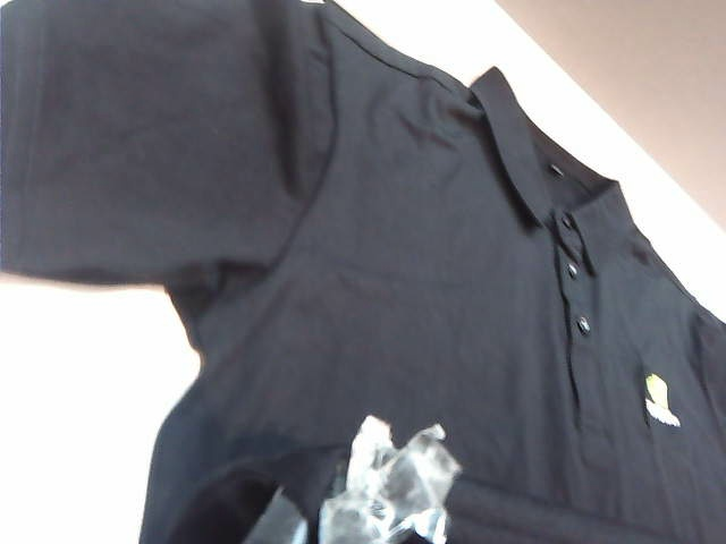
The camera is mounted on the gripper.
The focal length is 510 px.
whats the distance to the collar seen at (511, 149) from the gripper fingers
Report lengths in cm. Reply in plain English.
The distance separating the collar seen at (511, 149) from the fingertips is 32.5 centimetres.
